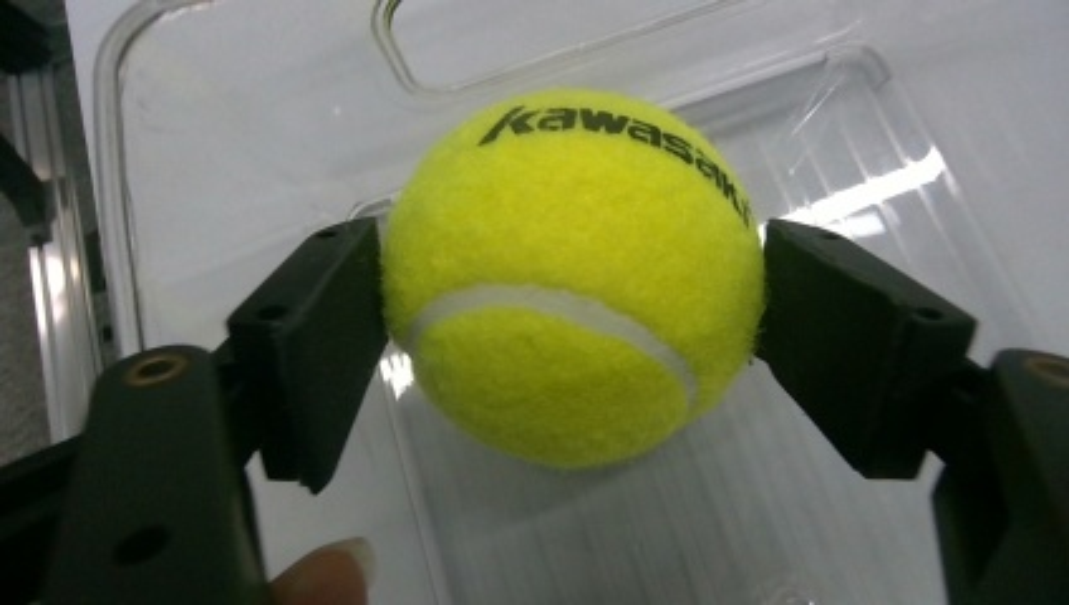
In this image, is the yellow felt tennis ball at pixel (573, 276) narrower than 30 millimeters?
Nope.

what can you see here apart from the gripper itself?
A yellow tennis ball, a clear plastic tray and the tip of someone's finger.

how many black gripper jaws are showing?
There are two, one on each side.

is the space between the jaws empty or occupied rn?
occupied, not empty

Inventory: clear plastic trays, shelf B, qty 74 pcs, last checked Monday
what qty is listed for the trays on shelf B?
74 pcs

